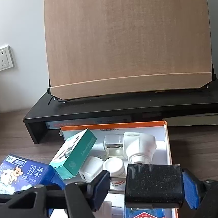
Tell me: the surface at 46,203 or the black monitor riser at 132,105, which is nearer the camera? the surface at 46,203
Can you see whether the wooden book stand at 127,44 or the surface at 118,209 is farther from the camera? the wooden book stand at 127,44
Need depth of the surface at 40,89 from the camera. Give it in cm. around 63.3 centimetres
